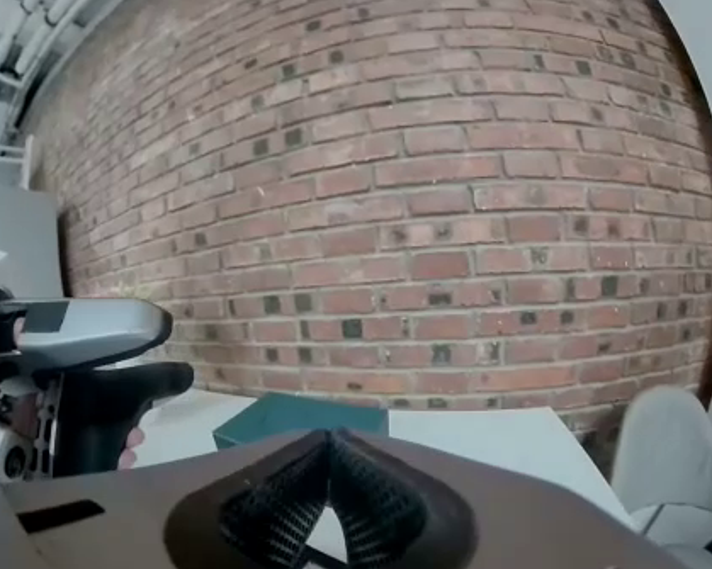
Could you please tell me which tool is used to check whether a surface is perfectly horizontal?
A spirit level
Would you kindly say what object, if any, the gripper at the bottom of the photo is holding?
It does not appear to be holding any object.
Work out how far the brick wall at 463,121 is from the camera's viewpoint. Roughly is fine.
Looks like 17 inches.
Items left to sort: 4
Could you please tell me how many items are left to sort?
There are 4 items left to sort.
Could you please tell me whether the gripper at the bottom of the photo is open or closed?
The gripper looks closed, with its fingertips meeting.
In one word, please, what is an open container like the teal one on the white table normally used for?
Storage
